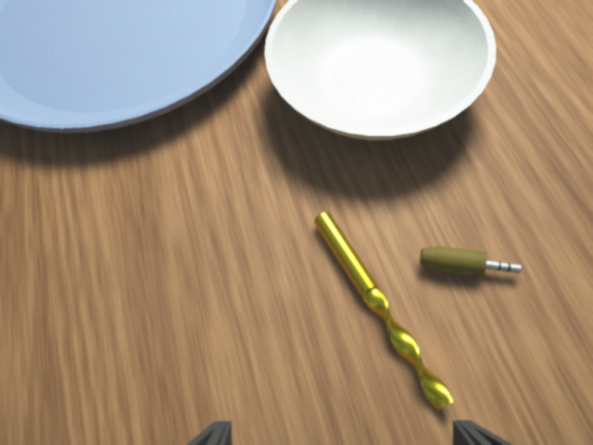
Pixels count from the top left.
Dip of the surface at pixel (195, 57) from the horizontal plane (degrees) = 0
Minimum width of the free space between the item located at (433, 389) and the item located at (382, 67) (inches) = 1.3
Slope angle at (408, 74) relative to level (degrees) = 0
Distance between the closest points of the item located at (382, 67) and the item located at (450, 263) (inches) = 1.8
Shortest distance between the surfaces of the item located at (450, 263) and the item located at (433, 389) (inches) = 0.8
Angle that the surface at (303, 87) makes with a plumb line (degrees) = 49
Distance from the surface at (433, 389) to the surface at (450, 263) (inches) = 1.9
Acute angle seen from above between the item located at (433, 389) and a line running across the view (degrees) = 61
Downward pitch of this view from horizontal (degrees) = 63
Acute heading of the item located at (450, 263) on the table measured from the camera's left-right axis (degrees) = 10
